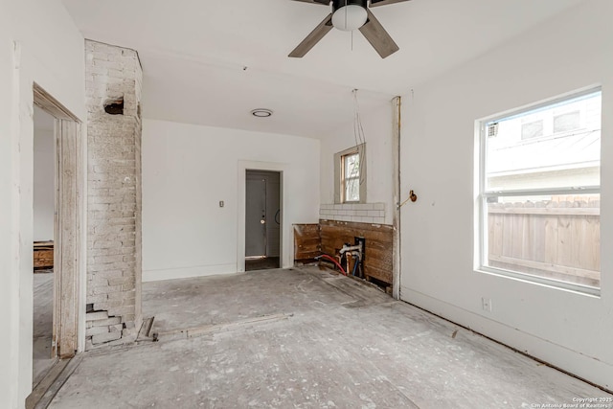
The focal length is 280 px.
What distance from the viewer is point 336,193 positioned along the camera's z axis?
5.42m

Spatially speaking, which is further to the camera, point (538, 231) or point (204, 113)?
point (204, 113)

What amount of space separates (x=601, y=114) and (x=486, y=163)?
895 millimetres

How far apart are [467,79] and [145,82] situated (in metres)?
3.57

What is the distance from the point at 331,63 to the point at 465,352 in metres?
2.95

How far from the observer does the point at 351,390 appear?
189cm

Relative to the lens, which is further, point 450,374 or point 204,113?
point 204,113

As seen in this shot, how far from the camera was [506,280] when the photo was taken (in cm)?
250

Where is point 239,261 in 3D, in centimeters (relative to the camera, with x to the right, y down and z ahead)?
(-123, 105, 520)

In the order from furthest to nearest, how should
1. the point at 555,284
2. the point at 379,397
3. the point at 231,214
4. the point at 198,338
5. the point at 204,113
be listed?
the point at 231,214 > the point at 204,113 > the point at 198,338 > the point at 555,284 > the point at 379,397

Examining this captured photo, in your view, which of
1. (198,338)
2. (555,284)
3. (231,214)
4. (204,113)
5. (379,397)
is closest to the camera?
(379,397)

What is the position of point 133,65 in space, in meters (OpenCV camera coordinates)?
(-1.61, -1.29, 2.61)

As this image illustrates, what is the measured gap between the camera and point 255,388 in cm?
190

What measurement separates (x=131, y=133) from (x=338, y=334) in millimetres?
2685

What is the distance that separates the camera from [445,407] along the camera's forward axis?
1726 millimetres

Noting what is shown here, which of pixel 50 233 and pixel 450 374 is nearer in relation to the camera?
pixel 450 374

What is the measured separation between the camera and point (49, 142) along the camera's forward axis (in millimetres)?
5297

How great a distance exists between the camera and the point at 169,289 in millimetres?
4102

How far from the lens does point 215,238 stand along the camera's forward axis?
504 cm

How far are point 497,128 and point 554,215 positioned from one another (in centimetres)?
93

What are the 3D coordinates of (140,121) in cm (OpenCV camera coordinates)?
(-169, -85, 285)

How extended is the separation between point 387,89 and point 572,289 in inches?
107

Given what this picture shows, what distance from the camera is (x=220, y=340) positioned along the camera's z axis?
8.50 ft
